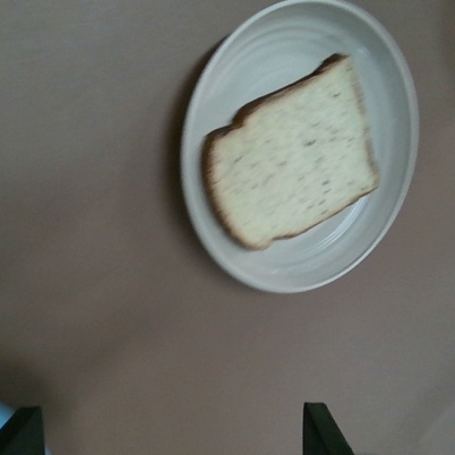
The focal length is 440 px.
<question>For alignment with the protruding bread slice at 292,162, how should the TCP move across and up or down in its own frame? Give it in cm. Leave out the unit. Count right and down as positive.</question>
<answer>(+7.4, -11.0)</answer>
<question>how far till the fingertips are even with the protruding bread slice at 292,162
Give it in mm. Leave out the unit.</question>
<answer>164</answer>
